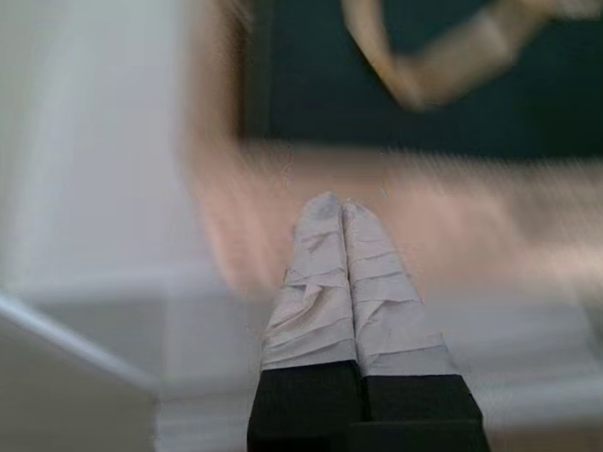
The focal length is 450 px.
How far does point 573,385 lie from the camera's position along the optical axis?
2.398 feet

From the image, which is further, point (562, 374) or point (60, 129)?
point (562, 374)

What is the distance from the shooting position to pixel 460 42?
36.3 centimetres

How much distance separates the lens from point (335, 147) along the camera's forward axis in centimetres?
34.2

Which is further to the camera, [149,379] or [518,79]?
[149,379]

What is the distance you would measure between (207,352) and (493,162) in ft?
1.724

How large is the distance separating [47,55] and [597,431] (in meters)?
0.960

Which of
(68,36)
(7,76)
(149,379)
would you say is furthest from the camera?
(149,379)

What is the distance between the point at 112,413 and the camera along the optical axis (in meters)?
0.496

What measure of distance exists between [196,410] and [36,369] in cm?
37.8

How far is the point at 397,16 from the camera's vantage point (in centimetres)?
36.6

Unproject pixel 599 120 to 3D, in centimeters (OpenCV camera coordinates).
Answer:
(23.4, -8.3, 35.6)

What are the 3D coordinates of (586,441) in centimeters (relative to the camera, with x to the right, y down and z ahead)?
(48.3, 36.6, 76.0)

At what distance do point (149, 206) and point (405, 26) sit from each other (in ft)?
0.818

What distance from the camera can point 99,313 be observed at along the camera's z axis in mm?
436

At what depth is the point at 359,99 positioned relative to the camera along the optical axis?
34.9 cm

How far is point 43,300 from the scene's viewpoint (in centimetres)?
32.0

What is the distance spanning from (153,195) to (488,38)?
297mm

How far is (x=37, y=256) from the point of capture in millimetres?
324

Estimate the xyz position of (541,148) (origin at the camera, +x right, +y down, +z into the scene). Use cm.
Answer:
(18.6, -6.0, 34.9)

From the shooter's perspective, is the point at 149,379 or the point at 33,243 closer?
the point at 33,243

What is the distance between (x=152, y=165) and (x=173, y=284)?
0.357ft

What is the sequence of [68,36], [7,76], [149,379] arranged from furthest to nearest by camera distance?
[149,379]
[68,36]
[7,76]
